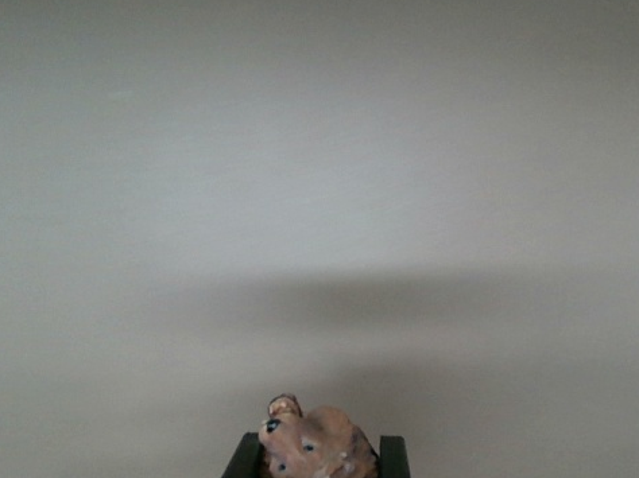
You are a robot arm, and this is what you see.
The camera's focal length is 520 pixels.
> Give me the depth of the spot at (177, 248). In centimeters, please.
about 31.6 cm
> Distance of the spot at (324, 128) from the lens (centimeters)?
about 31.3 cm
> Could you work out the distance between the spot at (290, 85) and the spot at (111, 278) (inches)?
about 6.1 in
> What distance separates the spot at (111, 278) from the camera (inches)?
about 12.5 in
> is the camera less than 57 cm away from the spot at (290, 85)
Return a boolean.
true
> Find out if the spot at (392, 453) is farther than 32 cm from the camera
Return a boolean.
false
